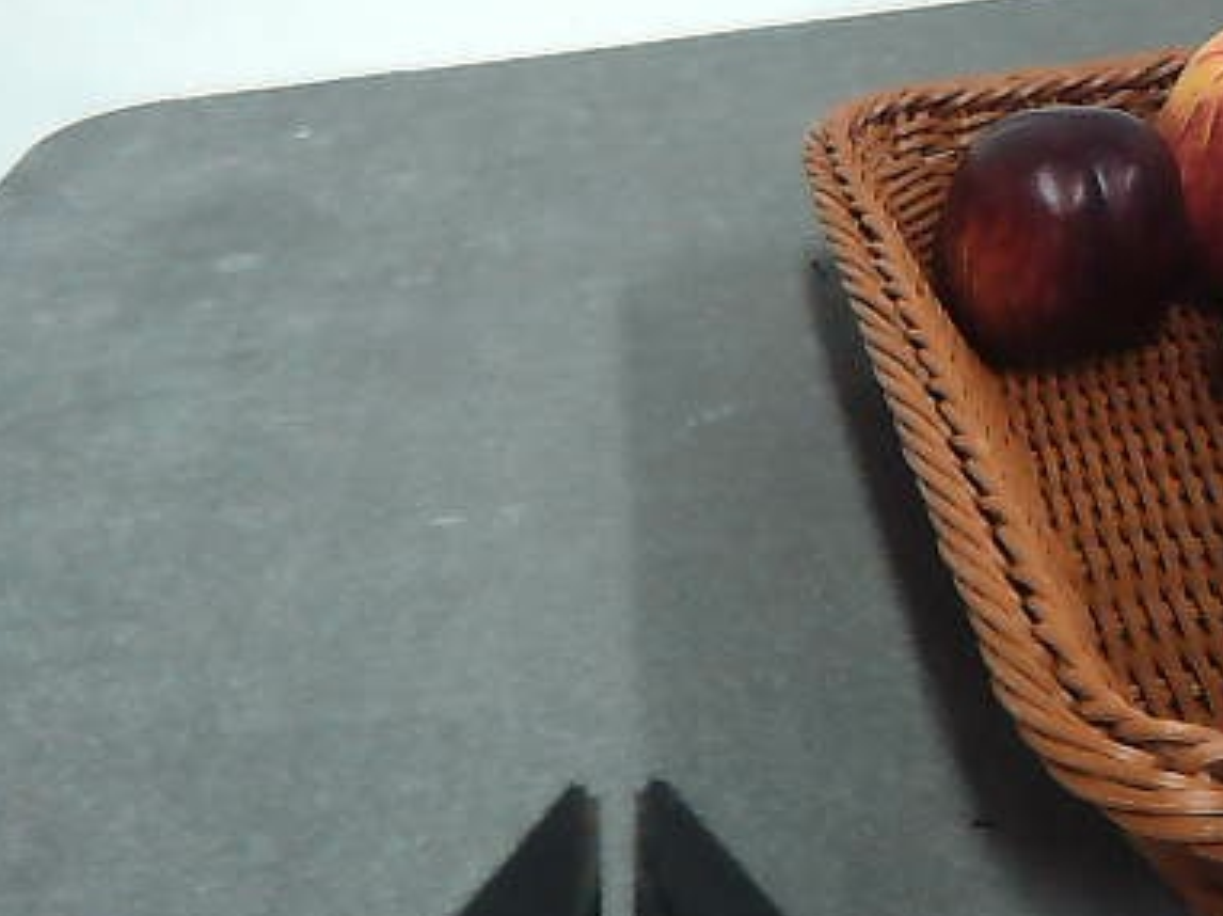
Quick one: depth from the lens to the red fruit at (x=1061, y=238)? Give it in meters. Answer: Its depth is about 0.355 meters.
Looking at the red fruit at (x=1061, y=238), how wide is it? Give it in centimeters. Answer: Probably around 6.1 centimeters.
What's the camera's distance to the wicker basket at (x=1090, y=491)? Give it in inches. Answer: Around 13.3 inches.
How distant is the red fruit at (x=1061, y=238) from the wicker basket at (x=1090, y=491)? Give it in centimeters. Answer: Around 6.4 centimeters.
